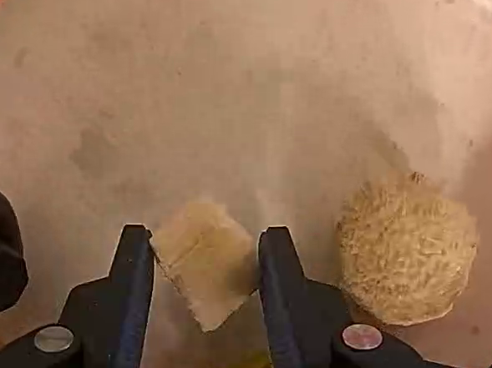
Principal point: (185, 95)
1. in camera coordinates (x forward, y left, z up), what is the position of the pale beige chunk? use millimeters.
[110, -1, -37]
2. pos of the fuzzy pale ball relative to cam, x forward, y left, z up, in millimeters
[100, -44, -30]
